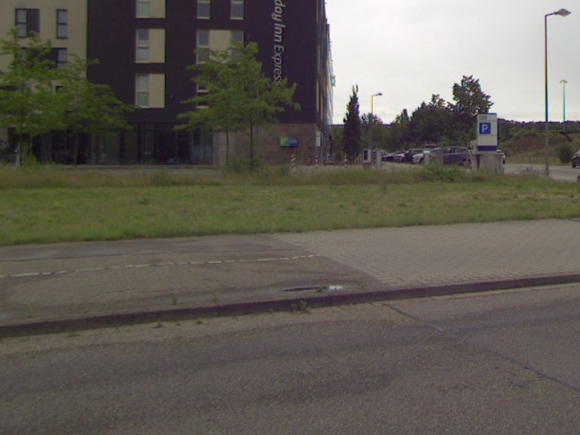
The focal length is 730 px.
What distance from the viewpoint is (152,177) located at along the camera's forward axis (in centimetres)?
2549

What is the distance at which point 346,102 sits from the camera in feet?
205

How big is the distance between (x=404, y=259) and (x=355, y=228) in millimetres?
2566

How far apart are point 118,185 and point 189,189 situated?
2.70 m

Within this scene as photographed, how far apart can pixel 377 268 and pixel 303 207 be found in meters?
7.00

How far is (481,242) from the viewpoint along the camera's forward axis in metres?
8.97

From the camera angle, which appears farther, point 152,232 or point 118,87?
point 118,87

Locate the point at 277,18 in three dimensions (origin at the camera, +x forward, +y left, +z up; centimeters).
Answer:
(5089, 83, 1333)

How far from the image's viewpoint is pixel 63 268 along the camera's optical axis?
25.5 ft

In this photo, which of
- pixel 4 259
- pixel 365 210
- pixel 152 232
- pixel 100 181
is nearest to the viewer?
pixel 4 259

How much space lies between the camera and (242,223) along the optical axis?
11.4 meters

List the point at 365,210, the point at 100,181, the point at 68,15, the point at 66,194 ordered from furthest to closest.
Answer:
the point at 68,15 > the point at 100,181 > the point at 66,194 > the point at 365,210

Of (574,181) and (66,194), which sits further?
(574,181)

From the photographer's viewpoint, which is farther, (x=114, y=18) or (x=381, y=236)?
(x=114, y=18)

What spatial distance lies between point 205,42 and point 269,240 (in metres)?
44.1

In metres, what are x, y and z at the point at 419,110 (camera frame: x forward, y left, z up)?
(71.27, -12.85, 10.16)

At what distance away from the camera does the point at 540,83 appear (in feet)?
102

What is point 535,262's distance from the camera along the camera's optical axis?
7.55 metres

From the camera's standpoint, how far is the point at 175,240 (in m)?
9.70

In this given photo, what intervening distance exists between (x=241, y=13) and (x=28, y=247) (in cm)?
4416

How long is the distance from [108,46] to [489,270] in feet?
159

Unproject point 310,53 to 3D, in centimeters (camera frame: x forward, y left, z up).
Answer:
(5112, -144, 1107)

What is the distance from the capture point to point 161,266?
7656 millimetres
